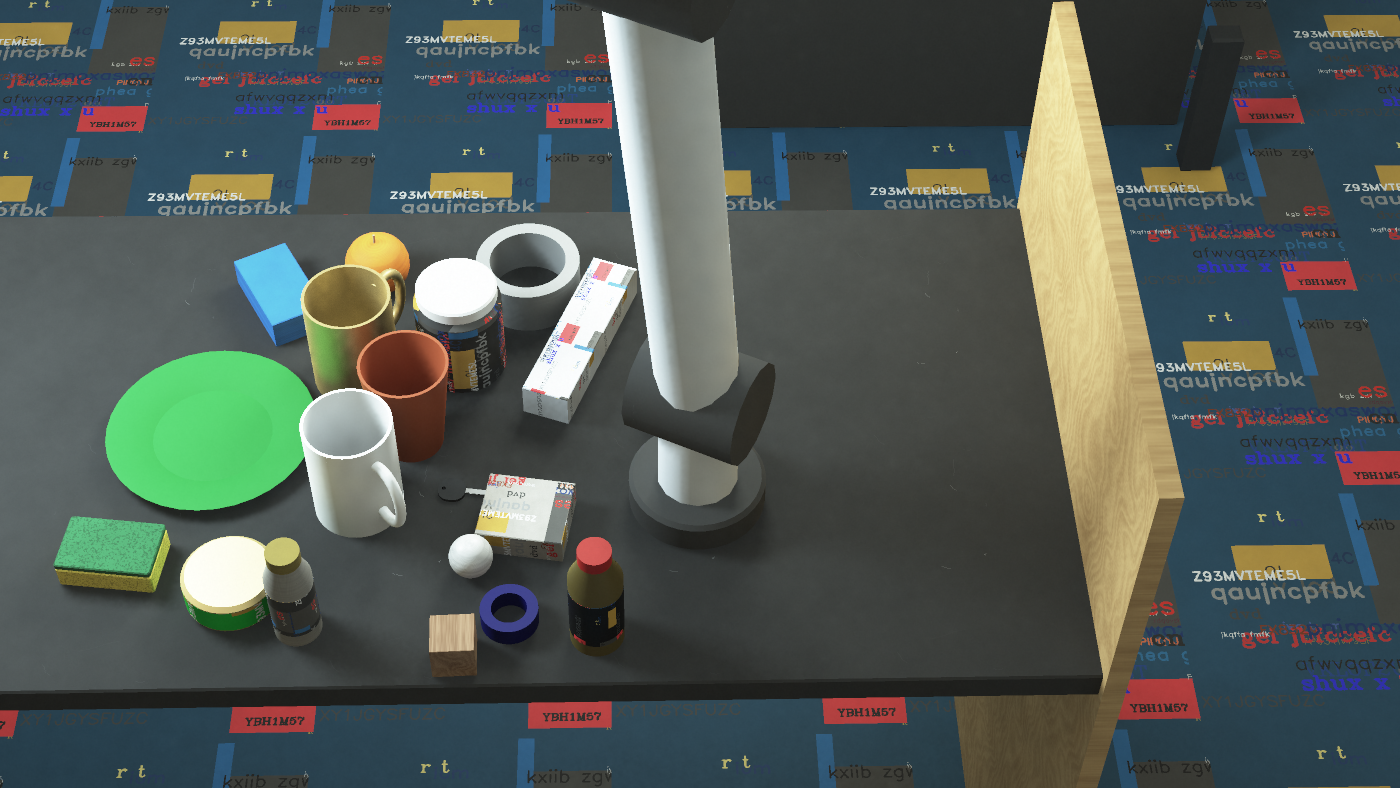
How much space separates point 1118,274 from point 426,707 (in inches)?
49.91

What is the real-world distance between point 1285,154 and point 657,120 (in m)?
2.19

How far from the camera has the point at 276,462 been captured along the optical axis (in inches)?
78.54

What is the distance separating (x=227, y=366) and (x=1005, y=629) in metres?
0.79

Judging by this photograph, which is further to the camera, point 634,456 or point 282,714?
point 282,714

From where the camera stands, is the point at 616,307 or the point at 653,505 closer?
the point at 653,505

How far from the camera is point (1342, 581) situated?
288.9 centimetres

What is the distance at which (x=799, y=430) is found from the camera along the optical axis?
80.48 inches

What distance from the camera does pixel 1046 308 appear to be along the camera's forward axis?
82.94 inches

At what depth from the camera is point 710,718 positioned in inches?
107.58

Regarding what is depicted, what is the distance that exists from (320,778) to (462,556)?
881mm

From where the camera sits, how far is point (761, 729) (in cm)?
272.3

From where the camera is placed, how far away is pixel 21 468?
6.561 feet

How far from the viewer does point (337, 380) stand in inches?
79.90

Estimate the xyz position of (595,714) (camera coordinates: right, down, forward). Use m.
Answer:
(-0.134, 0.412, 2.734)

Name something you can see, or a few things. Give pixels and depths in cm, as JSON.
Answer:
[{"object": "bottle", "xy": [595, 599], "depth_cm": 180.6}, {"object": "plate", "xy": [208, 430], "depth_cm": 202.8}]

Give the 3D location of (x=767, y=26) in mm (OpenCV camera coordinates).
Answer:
(105, -572, 3308)

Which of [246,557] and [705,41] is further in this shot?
[246,557]
